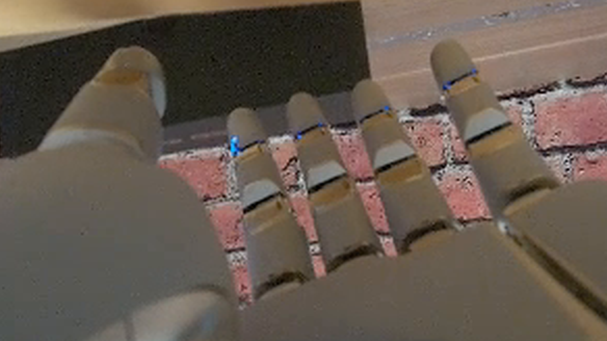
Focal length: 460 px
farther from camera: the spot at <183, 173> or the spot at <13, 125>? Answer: the spot at <183, 173>
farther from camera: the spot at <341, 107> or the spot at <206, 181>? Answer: the spot at <206, 181>
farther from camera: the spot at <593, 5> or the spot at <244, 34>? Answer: the spot at <593, 5>
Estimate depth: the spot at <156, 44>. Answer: 9 inches
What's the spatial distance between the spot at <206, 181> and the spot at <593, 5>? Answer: 18 inches
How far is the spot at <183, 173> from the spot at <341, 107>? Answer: 17 inches
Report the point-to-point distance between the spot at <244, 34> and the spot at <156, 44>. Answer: 2 inches
